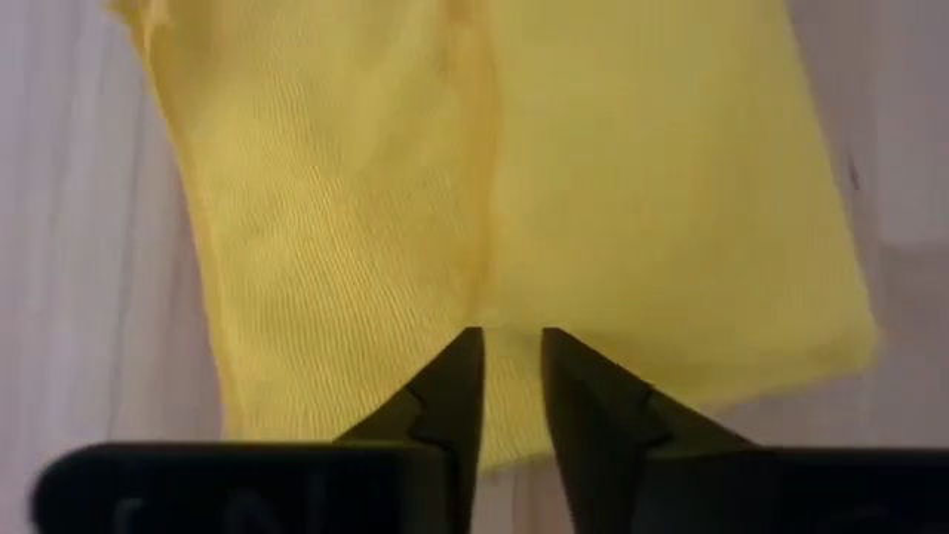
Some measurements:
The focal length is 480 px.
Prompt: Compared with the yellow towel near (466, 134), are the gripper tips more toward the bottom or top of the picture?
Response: bottom

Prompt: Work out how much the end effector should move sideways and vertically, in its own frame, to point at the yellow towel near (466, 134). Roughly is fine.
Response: left 1 cm, up 5 cm

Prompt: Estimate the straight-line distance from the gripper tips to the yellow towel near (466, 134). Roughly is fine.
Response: 7 cm

